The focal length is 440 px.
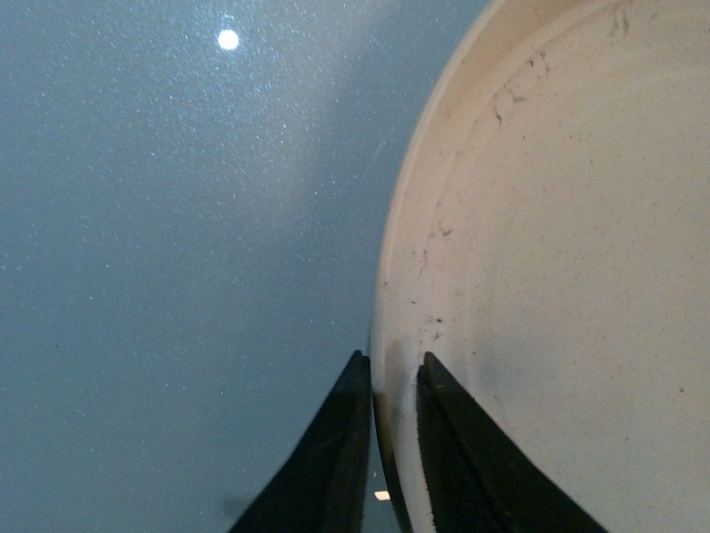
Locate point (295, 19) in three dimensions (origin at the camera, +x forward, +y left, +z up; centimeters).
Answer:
(12.3, 1.7, 7.1)

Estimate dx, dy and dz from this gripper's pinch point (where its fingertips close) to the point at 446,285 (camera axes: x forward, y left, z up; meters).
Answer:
(0.010, -0.014, 0.018)

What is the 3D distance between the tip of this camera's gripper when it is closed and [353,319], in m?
0.026

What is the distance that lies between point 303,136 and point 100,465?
10.4cm

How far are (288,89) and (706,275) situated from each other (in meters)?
0.129

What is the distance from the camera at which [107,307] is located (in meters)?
0.117

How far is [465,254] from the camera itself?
11.4 cm

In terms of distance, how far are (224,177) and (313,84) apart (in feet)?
0.118

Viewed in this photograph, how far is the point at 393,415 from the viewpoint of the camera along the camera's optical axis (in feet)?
0.333

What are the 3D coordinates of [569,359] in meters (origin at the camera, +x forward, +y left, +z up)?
(0.117, -0.057, -0.023)

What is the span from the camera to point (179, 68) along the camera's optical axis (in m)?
0.119

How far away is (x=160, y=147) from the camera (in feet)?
0.387

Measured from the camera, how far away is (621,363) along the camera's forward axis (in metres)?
0.120

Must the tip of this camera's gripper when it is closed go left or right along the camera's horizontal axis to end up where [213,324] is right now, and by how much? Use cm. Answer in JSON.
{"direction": "left", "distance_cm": 4.7}

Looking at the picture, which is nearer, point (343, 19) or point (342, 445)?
point (342, 445)

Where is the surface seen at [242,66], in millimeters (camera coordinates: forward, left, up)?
(121, 31, 57)

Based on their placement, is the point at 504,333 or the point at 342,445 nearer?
the point at 342,445

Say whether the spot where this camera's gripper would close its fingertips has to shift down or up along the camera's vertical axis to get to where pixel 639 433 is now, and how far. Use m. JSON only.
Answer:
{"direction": "down", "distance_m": 0.023}

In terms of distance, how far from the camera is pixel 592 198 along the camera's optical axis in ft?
0.394

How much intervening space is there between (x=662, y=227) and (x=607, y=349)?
0.126 feet

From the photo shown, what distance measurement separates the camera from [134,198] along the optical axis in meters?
0.117

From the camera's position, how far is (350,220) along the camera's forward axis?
0.409 ft

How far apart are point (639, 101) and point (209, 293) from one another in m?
0.132

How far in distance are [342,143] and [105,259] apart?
7.1 cm

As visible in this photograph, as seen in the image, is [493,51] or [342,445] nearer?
[342,445]
